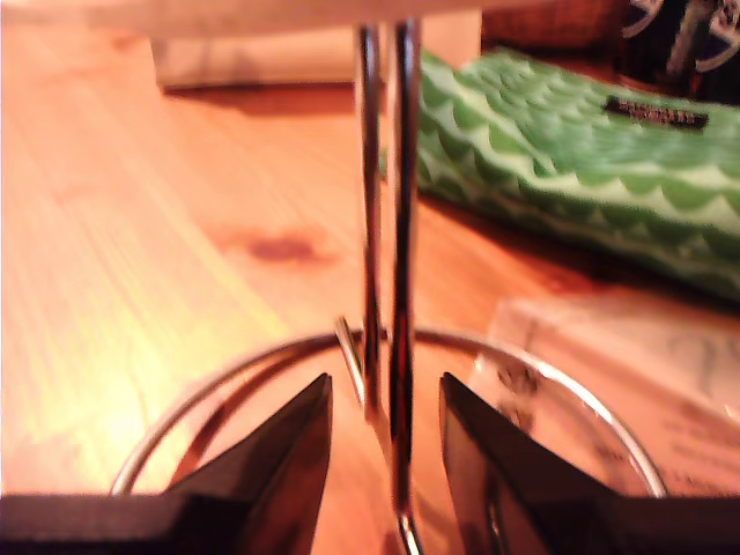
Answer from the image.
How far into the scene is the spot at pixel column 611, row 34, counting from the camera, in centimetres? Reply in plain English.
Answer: Seen from the camera, the spot at pixel column 611, row 34 lies at a depth of 36.5 centimetres.
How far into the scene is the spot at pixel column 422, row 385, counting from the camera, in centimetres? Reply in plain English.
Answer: Seen from the camera, the spot at pixel column 422, row 385 lies at a depth of 17.2 centimetres.
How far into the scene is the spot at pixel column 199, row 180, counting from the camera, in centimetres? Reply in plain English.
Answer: Seen from the camera, the spot at pixel column 199, row 180 lies at a depth of 27.3 centimetres.
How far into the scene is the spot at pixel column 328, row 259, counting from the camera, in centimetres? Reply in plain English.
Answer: Seen from the camera, the spot at pixel column 328, row 259 lies at a depth of 22.3 centimetres.
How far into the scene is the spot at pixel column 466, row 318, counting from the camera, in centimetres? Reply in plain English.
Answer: Seen from the camera, the spot at pixel column 466, row 318 lies at a depth of 19.5 centimetres.
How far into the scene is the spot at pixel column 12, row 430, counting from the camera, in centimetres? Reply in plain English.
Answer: Seen from the camera, the spot at pixel column 12, row 430 lies at a depth of 16.1 centimetres.
